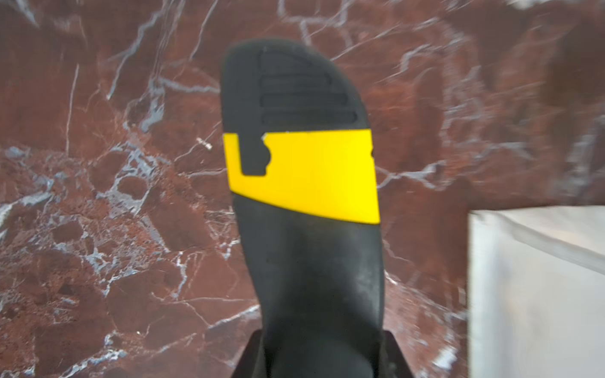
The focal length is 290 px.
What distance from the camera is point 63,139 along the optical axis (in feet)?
0.73

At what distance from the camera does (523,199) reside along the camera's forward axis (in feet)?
0.75

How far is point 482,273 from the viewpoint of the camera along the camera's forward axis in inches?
8.82

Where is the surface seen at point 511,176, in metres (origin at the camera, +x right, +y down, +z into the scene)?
(0.178, -0.010, 0.227)

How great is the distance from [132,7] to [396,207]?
23.8cm

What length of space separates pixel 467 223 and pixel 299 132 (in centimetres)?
20.6

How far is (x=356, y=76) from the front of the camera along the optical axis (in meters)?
0.22

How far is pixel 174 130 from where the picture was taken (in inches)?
8.73

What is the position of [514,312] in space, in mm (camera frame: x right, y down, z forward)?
(151, 82, 191)

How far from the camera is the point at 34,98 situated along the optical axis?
0.22 meters

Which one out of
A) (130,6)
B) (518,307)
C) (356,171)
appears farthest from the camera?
(130,6)

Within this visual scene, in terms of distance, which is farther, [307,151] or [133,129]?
[133,129]

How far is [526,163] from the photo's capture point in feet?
0.74

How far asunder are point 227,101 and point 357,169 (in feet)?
0.14

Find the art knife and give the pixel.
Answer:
[305, 240]

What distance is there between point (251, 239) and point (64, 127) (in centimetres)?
20.9

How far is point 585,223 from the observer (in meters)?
0.21

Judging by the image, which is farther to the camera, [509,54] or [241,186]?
[509,54]
